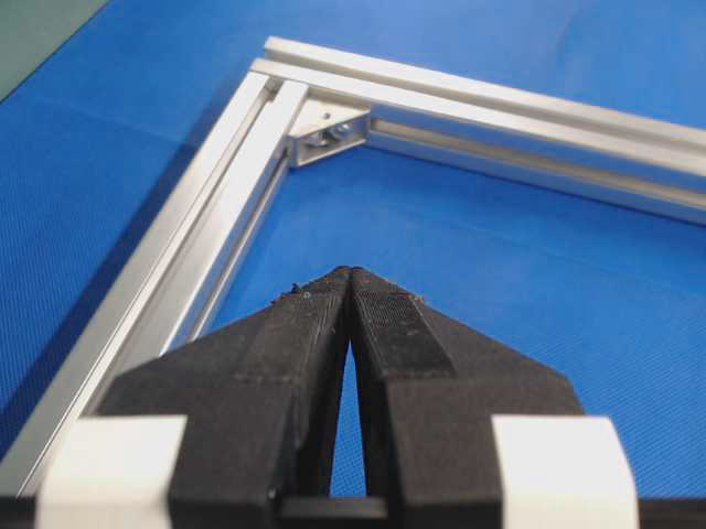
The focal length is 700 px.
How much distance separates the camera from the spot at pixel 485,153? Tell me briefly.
Maybe 31.5 centimetres.
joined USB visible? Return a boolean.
False
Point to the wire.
I don't see the wire anywhere in the frame.
